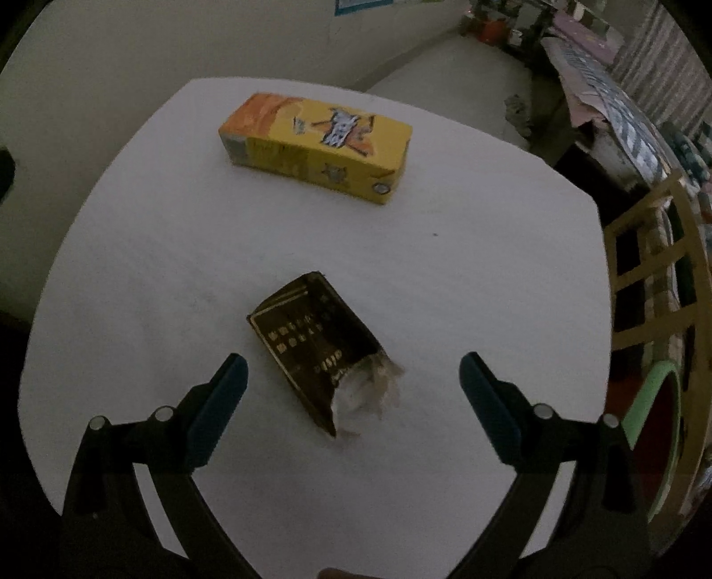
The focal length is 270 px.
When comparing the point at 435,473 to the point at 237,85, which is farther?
the point at 237,85

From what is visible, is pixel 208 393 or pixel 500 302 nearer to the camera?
pixel 208 393

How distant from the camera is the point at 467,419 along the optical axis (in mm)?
141

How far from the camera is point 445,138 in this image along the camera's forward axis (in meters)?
0.222

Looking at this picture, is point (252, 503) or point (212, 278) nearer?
point (252, 503)

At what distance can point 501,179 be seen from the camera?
21.1 cm

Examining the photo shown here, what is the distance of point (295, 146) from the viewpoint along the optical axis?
0.159m

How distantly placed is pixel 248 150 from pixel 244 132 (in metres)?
0.015

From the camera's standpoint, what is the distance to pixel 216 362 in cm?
14.1

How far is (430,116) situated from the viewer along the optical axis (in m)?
0.233

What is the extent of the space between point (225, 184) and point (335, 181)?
0.285ft

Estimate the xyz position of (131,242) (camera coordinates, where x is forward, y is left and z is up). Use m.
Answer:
(0.162, 0.176, 0.029)

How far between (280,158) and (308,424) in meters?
0.169

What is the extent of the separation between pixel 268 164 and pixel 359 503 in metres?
0.229

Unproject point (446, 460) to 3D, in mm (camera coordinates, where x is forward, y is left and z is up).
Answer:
(131, -55, -108)

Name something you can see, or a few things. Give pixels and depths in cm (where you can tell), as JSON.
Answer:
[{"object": "green-rimmed bin", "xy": [658, 427]}, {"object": "white table", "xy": [467, 276], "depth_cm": 17.4}, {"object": "dark torn packet", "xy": [318, 351], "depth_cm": 13.5}, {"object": "rectangular yellow-orange cardboard box", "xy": [316, 147], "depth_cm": 15.7}]

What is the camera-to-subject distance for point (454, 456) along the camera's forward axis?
0.433 feet

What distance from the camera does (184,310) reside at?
5.89 inches
